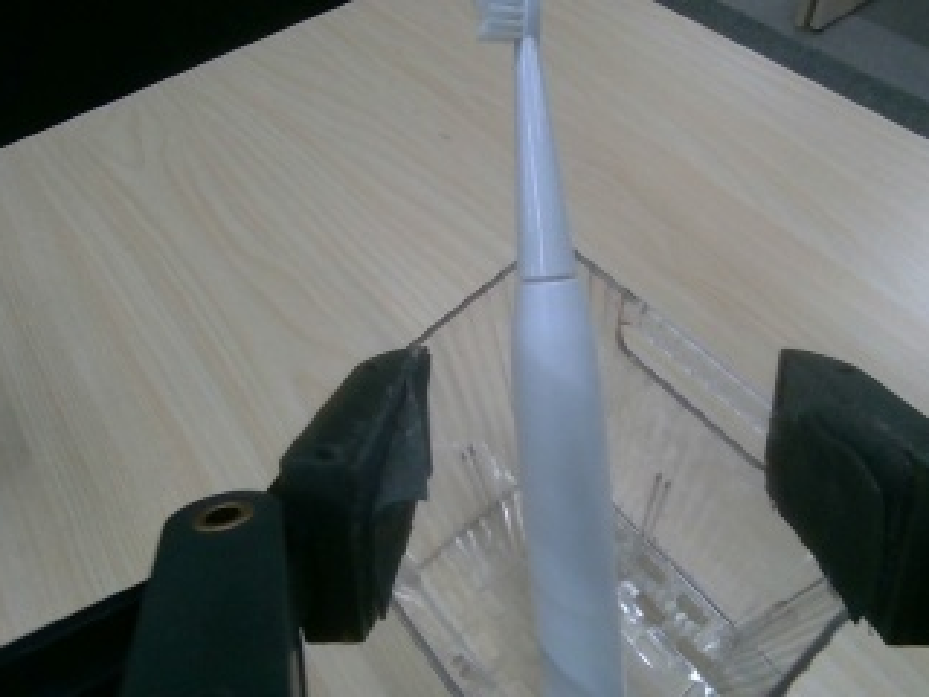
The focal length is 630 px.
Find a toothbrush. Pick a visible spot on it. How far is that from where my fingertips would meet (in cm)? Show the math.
Where the fingertips would meet: pixel (591, 385), depth ≈ 11.2 cm
Toothbrush: pixel (558, 393), depth ≈ 15.1 cm
Forward = object depth - fingertip depth = 15.1 - 11.2 = 3.9 cm
Right of the fingertips ≈ -0.5 cm
Down from the fingertips ≈ 0.4 cm
Total distance = sqrt(forward^2 + right^2 + down^2) = sqrt(3.9^2 + (-0.5)^2 + 0.4^2) = 4.0 cm
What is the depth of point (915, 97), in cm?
149.4
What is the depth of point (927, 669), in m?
0.21
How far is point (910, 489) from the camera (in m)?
0.07
